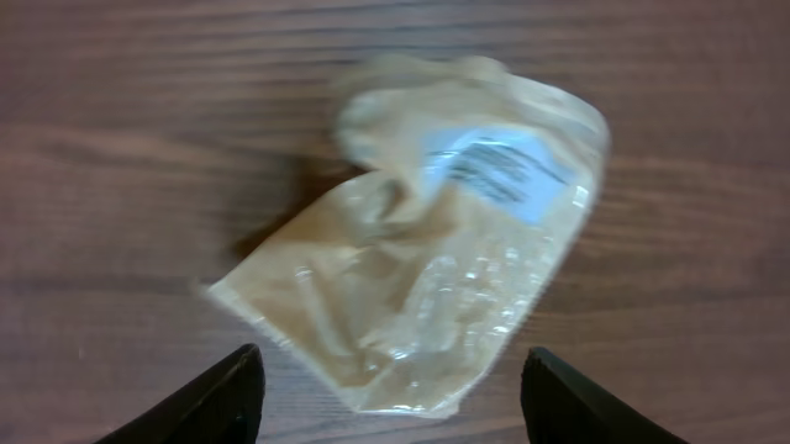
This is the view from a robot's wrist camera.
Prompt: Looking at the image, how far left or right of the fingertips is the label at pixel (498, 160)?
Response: Right by 42 mm.

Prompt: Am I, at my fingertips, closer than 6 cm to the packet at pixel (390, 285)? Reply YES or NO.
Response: NO.

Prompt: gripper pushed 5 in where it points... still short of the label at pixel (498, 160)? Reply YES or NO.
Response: NO.

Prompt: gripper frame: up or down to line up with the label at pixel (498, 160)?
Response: Up.

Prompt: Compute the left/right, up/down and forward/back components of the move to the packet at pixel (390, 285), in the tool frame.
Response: Left by 1 mm, down by 25 mm, forward by 72 mm.

